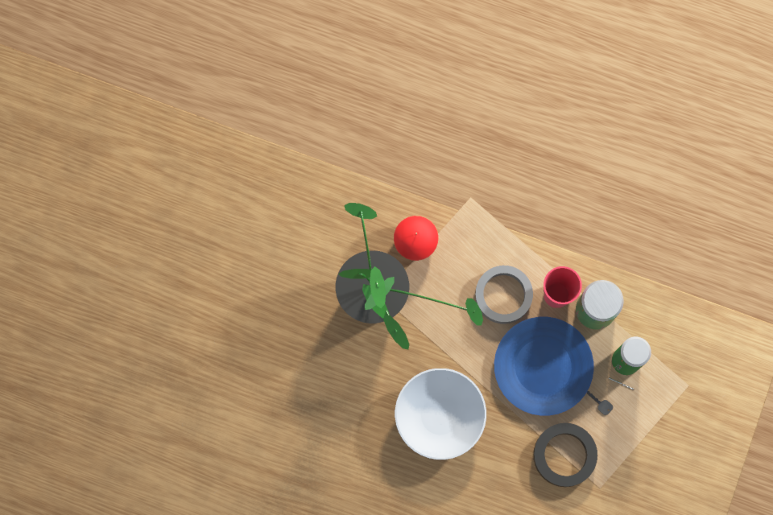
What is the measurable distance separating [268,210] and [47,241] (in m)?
0.41

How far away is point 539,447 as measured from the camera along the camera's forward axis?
10.417 feet

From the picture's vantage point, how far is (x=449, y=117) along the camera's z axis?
4.21 m

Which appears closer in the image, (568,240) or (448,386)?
(448,386)

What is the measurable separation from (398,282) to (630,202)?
1.19 meters

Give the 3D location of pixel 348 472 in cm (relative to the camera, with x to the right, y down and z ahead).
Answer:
(-6.9, 38.7, 319.1)

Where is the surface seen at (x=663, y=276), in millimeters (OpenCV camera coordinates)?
(644, 44, 4138)

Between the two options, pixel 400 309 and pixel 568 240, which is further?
pixel 568 240

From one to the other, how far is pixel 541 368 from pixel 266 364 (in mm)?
500

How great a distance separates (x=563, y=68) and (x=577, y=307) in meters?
1.16

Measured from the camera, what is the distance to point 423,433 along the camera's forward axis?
3199 millimetres

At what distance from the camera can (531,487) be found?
3.19 meters

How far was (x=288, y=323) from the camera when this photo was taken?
3.24m

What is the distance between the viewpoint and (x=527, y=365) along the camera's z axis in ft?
10.57

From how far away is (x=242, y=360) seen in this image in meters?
3.23

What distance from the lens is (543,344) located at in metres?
3.23
